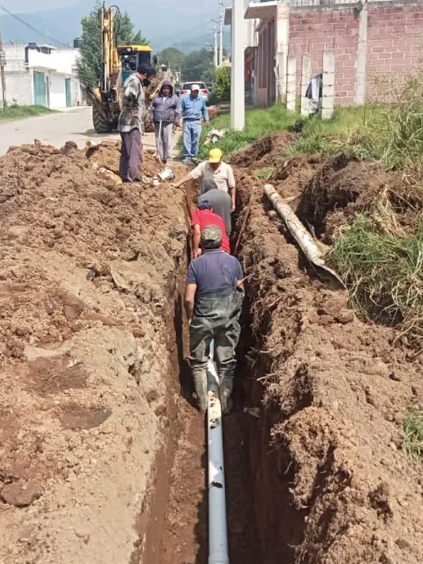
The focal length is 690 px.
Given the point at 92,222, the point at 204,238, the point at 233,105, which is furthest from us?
the point at 233,105

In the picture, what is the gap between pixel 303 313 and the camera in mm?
5742

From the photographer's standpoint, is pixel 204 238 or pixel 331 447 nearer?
pixel 331 447

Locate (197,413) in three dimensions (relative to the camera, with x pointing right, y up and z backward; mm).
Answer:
(-145, -1284, -6909)

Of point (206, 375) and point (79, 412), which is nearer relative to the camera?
point (79, 412)

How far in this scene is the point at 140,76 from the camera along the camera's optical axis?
10743 millimetres

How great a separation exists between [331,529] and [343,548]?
23 centimetres

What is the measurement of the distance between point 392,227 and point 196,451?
2.58 m

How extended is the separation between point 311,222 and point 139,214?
2.52 metres

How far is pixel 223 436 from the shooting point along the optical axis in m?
6.58

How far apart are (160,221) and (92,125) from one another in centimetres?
2160

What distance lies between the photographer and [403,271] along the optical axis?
17.6ft

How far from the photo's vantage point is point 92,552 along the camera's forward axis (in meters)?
3.49

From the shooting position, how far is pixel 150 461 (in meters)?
4.79

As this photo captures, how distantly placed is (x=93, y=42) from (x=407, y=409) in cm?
6099

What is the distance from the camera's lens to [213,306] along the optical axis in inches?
259

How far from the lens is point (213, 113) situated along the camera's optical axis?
30634 millimetres

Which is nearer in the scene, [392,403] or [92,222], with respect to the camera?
[392,403]

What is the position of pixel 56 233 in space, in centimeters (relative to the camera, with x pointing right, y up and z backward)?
(-165, 52, -721)

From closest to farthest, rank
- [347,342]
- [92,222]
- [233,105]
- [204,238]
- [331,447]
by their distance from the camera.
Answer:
[331,447] < [347,342] < [204,238] < [92,222] < [233,105]

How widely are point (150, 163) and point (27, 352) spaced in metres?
9.26

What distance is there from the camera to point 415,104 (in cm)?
741

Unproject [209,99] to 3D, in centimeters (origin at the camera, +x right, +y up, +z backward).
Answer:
(-16, 1203, -4499)
